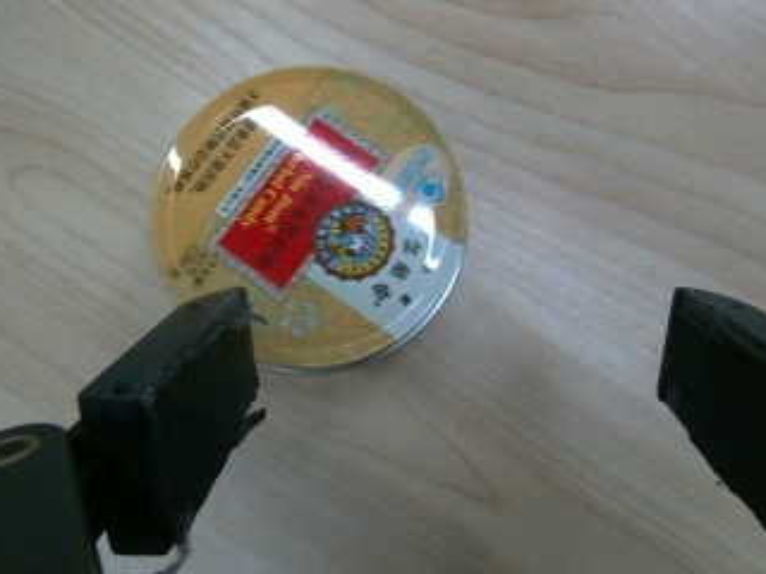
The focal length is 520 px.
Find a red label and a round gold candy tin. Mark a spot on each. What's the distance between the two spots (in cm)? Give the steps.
Red label: pixel (269, 233), depth ≈ 11.3 cm
Round gold candy tin: pixel (309, 209), depth ≈ 11.4 cm
Gap across the image ≈ 1.0 cm
Depth gap = 11.4 - 11.3 = 0.1 cm
Distance = √(gap across the image² + depth gap²) = √(1.0² + 0.1²) = 1.0 cm
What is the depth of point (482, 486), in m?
0.129
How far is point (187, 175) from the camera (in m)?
0.114
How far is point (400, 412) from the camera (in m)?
0.131
